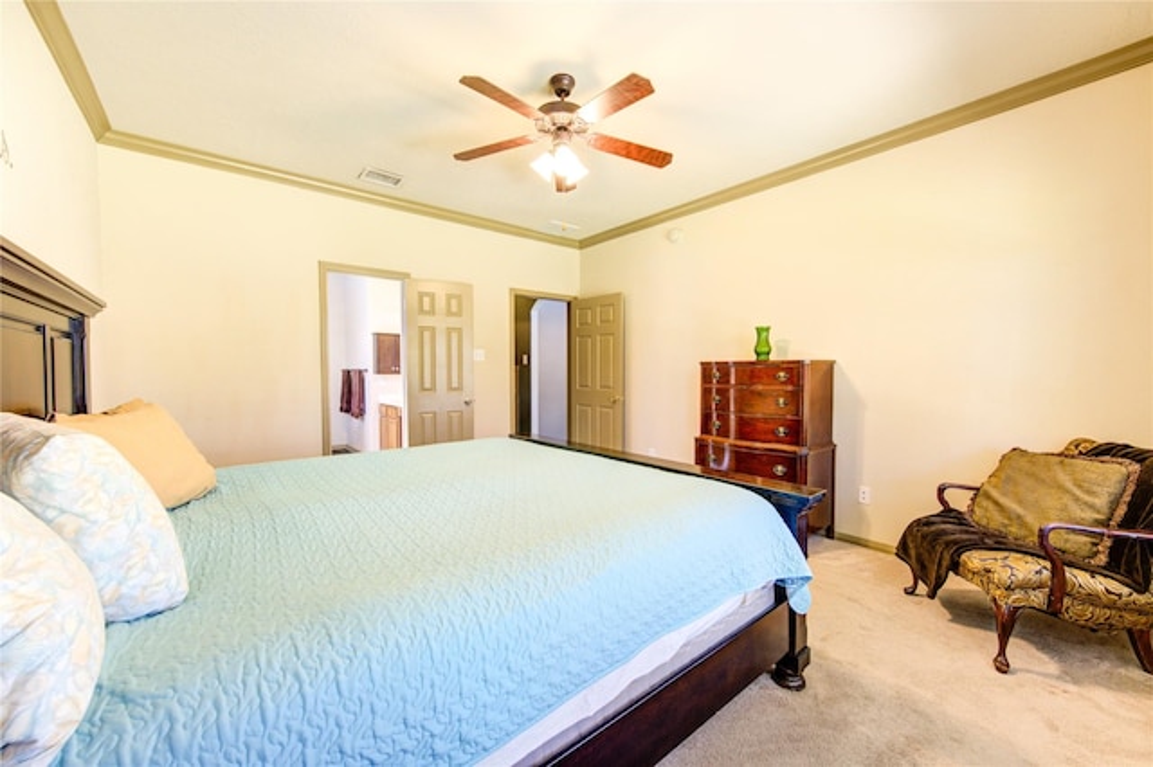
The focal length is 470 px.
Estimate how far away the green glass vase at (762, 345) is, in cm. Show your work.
Edge pixels: (762, 325), (762, 361)
Actual span ≈ 25.6 cm
Apparent span = 361 − 325 = 36 px
Distance from the camera = focal length × actual span ÷ apparent span = 470 × 25.6 ÷ 36 = 334.2 cm
